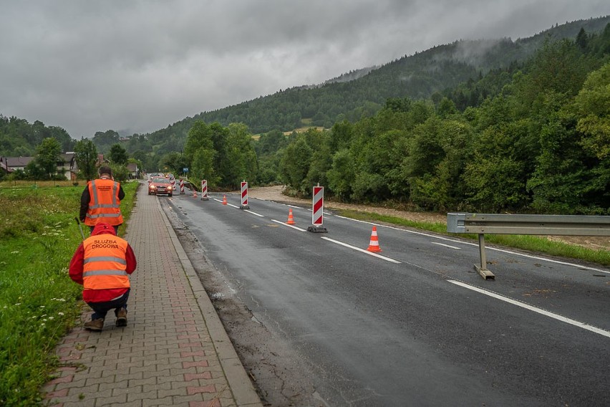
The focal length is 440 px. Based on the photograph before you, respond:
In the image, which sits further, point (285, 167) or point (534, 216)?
point (285, 167)

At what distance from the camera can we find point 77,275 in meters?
4.93

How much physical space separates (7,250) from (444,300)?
32.2 feet

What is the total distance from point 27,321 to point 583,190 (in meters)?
23.6

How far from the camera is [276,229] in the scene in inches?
603

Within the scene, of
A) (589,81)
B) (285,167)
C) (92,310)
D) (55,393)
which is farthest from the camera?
(285,167)

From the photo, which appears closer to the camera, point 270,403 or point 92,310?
point 270,403

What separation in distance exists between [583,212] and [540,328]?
19.4m

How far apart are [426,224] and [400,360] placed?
45.2 feet

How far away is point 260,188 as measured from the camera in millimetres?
78625

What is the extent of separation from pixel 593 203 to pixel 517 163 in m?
4.46

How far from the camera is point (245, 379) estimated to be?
3801 millimetres

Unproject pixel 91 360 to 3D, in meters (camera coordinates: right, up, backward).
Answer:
(-2.03, -1.49, -4.13)

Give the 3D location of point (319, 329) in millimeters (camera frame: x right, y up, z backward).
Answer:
(177, -1521, -5242)

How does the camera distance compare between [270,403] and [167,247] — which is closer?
[270,403]

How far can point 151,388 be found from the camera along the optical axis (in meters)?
3.57

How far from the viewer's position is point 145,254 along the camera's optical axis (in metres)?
9.88

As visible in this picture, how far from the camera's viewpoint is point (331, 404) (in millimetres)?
3482

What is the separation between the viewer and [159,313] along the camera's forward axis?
18.4ft

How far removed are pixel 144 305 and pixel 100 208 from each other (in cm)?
204

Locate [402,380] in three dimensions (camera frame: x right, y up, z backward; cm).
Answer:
(87, -157, -388)

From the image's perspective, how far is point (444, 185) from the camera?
27969 mm

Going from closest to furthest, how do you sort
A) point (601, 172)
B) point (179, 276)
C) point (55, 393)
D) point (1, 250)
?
point (55, 393)
point (179, 276)
point (1, 250)
point (601, 172)
